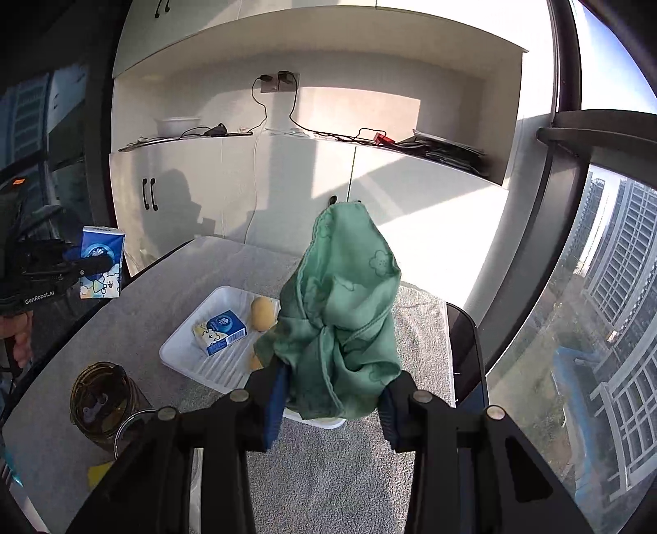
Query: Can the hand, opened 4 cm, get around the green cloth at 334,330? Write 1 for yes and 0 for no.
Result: 0
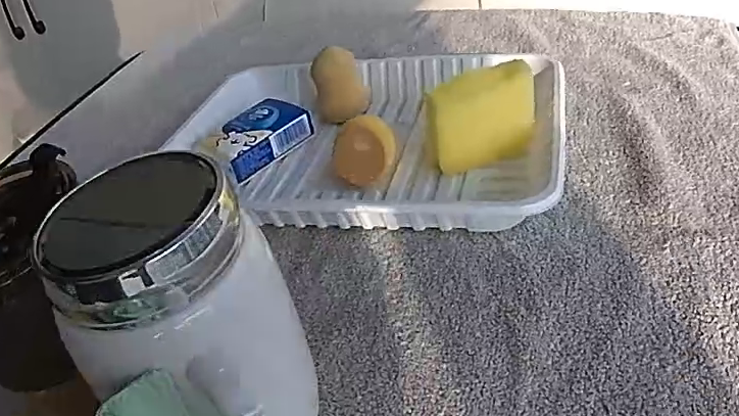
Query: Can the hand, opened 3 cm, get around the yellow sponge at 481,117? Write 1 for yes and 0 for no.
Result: 0
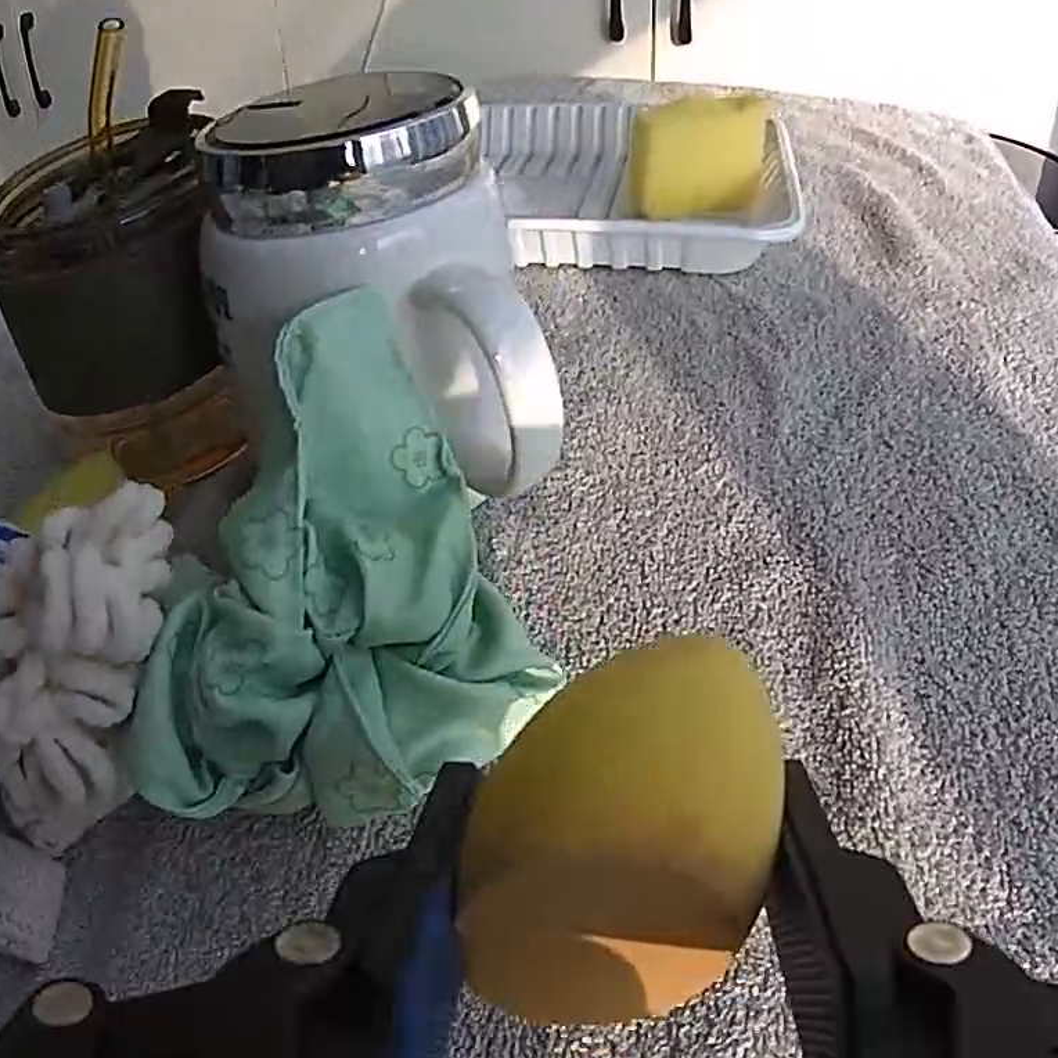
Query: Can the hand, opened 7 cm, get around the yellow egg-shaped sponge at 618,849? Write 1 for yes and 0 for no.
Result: 1
